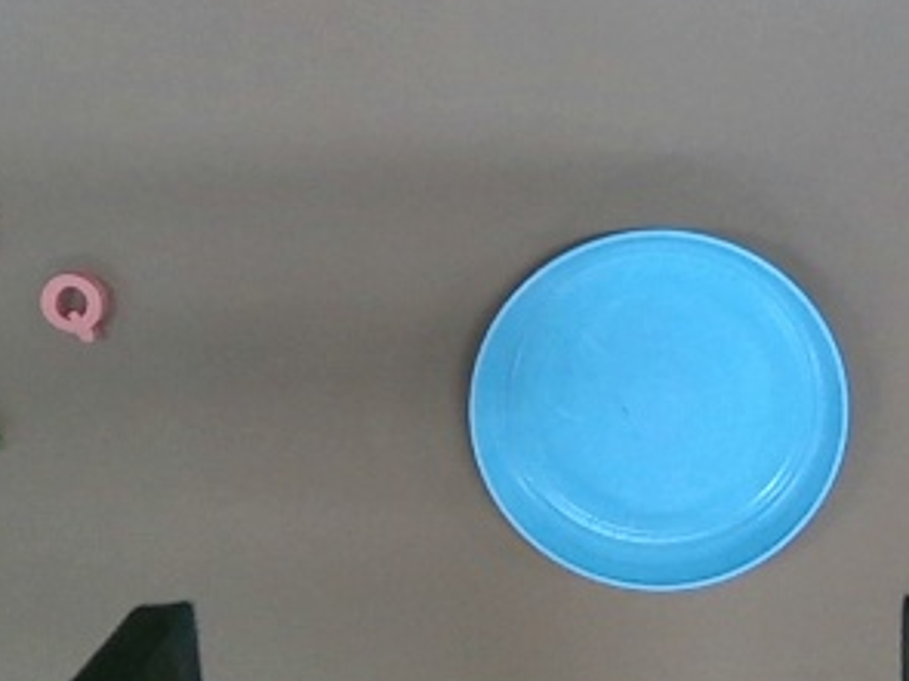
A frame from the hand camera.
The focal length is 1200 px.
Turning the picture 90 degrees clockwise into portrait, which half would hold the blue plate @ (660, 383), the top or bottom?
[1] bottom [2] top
1
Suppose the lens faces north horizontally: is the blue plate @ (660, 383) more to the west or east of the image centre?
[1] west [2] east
2
